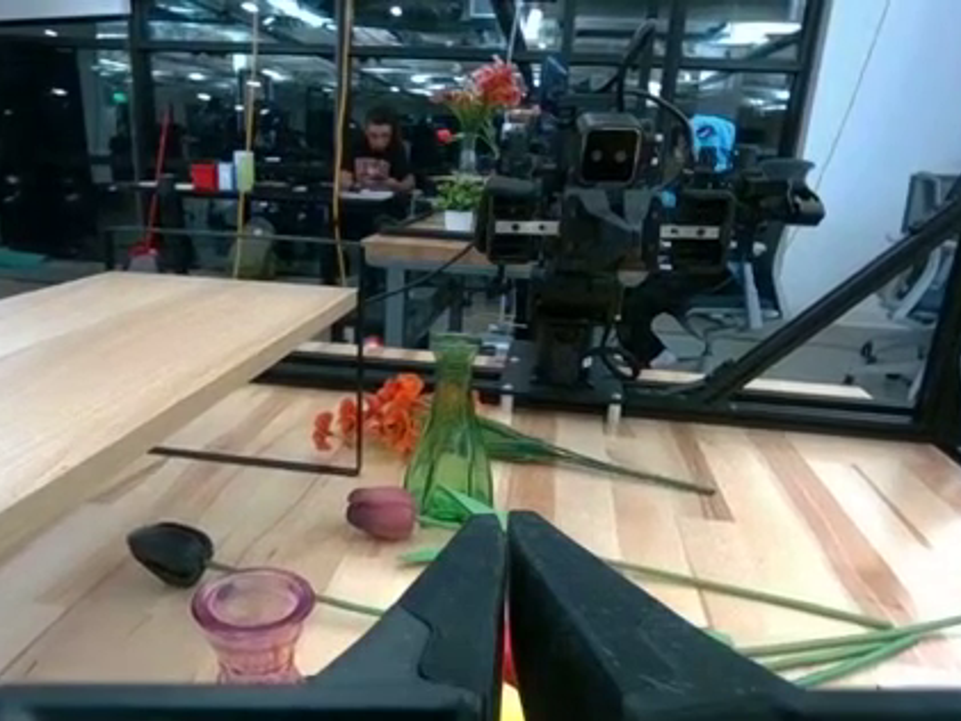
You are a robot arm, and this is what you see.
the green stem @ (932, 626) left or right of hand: right
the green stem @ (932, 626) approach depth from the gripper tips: 10 inches
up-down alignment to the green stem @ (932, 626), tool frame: down: 8 inches
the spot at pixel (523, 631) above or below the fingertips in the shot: below
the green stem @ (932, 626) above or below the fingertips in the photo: below
